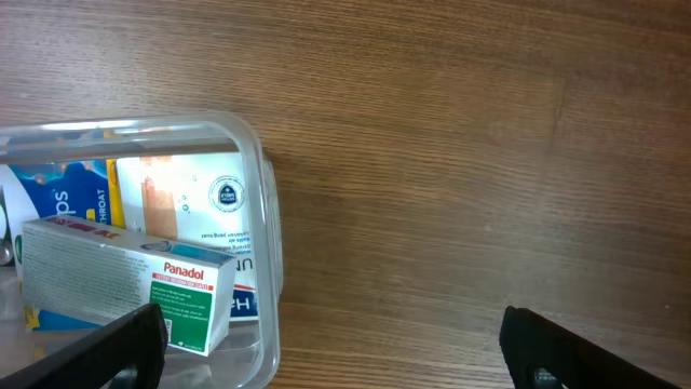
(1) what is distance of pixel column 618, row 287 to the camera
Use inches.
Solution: About 10.4 inches.
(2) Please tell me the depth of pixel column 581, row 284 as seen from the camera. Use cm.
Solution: About 26.3 centimeters.
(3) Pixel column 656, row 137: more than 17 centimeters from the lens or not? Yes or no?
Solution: Yes.
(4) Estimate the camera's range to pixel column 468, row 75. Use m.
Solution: About 0.251 meters.
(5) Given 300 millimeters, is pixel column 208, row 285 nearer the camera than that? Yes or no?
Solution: Yes.
